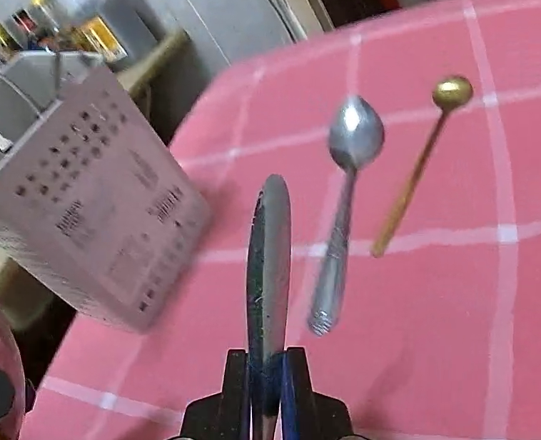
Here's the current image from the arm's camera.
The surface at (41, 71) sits 0.285 m from the camera.
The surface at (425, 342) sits 0.167 m from the camera.
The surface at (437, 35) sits 0.314 m from the camera.
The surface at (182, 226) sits 0.316 m from the camera.
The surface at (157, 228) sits 0.297 m from the camera.
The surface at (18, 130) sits 0.279 m from the camera.
